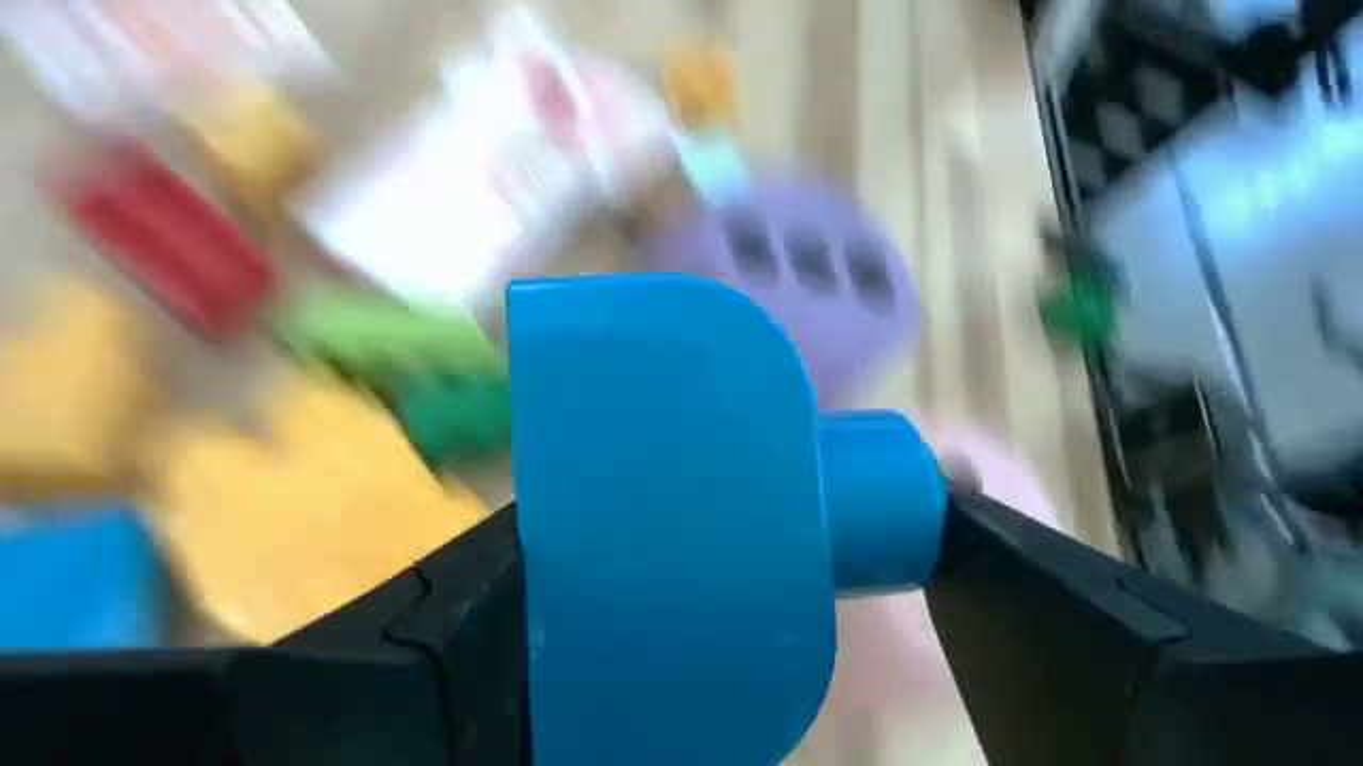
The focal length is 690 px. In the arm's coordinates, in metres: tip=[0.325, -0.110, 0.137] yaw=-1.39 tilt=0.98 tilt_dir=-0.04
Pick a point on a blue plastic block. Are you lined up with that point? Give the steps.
Blue plastic block: at (671, 522)
Spot straight below the gripper: (749, 509)
Offset right in the picture ≈ -0.020 m
Offset up in the picture ≈ -0.014 m
Picture right, in the arm's axes = (cos(yaw), sin(yaw)) = (cos(-1.39), sin(-1.39)) = (0.180, -0.984)
Picture up, in the arm's axes = (-sin(yaw), cos(yaw)) = (0.984, 0.180)
Move = offset right × picture right + offset up × picture up = -0.020 × (0.180, -0.984) + (-0.014) × (0.984, 0.180) = (-0.017, 0.017) m
New position = tip + move = (0.325, -0.110) + (-0.017, 0.017) = (0.308, -0.093) m
Length of the move = √((-0.017)² + 0.017²) = 0.024 m
Lined up (within 0.02 m)? 0.024 ≥ 0.02, so no
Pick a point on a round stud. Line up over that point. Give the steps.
Round stud: at (884, 501)
Spot straight below the gripper: (749, 509)
Offset right in the picture ≈ 0.008 m
Offset up in the picture ≈ -0.009 m
Picture right, in the arm's axes = (cos(yaw), sin(yaw)) = (cos(-1.39), sin(-1.39)) = (0.180, -0.984)
Picture up, in the arm's axes = (-sin(yaw), cos(yaw)) = (0.984, 0.180)
Move = offset right × picture right + offset up × picture up = 0.008 × (0.180, -0.984) + (-0.009) × (0.984, 0.180) = (-0.007, -0.009) m
New position = tip + move = (0.325, -0.110) + (-0.007, -0.009) = (0.318, -0.119) m
Length of the move = √((-0.007)² + (-0.009)²) = 0.011 m
Lined up already (within 0.02 m)? 0.011 < 0.02, so yes
